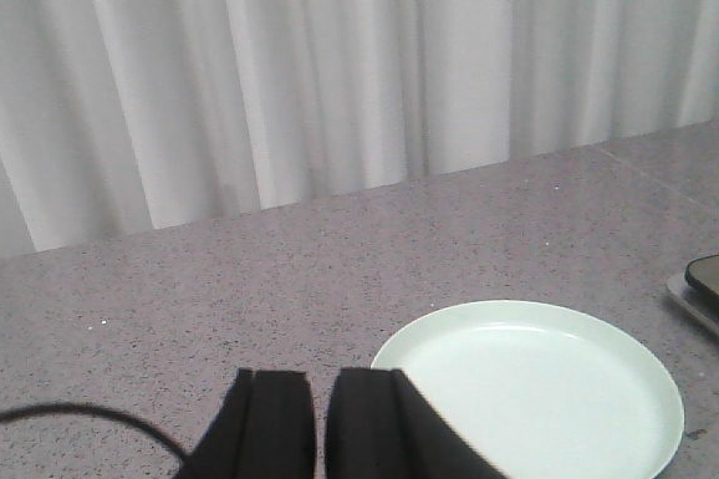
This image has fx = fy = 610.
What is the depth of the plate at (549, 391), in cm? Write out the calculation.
Physical span: about 17.7 cm
Edges: (448, 307), (655, 477)
Apparent span = sqrt((655 - 448)^2 + (477 - 307)^2) = 268 px
Depth = focal length * physical span / apparent span = 610 * 17.7 / 268 = 40.3 cm
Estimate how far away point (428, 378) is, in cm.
42.2
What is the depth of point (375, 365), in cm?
42.3
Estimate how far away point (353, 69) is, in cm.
66.4
